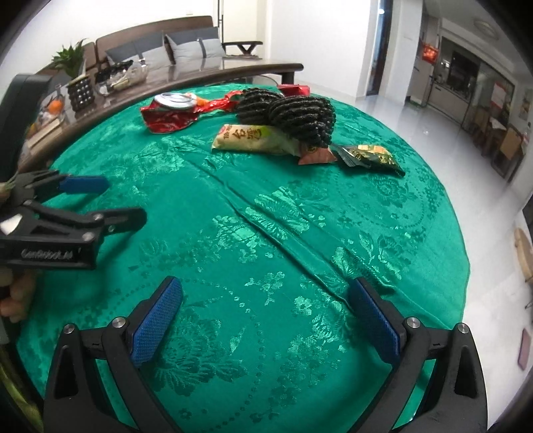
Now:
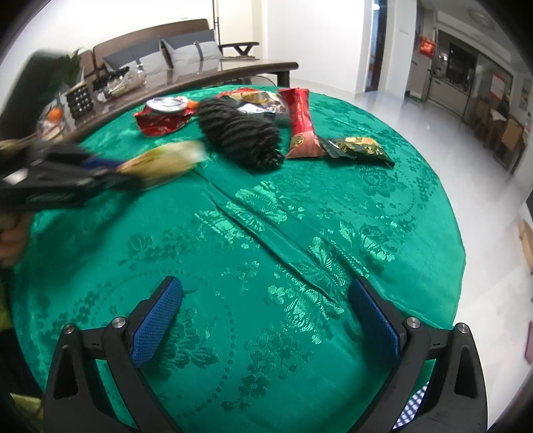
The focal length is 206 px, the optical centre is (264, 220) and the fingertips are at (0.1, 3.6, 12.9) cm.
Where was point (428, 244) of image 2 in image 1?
[437, 254]
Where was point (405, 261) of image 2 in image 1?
[418, 272]
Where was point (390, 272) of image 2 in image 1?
[406, 283]
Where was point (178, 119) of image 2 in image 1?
[187, 116]
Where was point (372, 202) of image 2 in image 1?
[387, 212]
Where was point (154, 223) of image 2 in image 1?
[168, 227]
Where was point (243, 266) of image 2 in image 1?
[267, 277]
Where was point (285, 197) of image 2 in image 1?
[305, 205]
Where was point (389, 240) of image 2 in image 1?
[404, 252]
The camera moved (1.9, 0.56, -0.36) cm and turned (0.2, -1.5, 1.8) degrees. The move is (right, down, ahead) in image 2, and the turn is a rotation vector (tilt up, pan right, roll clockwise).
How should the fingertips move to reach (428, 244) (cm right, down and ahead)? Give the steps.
In image 1: (437, 254)
Lens distortion: too large to triangulate
Depth by eye ≈ 12.6 cm
Right of the camera ≈ 13.2 cm
Down from the camera ≈ 1.9 cm
Offset = (right, down, depth) - fingertips = (13.2, 1.9, 12.6) - (0.1, 3.6, 12.9) = (13.1, -1.7, -0.3) cm
Is that point where the fingertips would close? no
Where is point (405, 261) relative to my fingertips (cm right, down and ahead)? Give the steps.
In image 1: (418, 272)
Lens distortion: too large to triangulate
Depth by eye ≈ 11.6 cm
Right of the camera ≈ 9.8 cm
Down from the camera ≈ 2.8 cm
Offset = (right, down, depth) - fingertips = (9.8, 2.8, 11.6) - (0.1, 3.6, 12.9) = (9.7, -0.8, -1.3) cm
Is that point where the fingertips would close? no
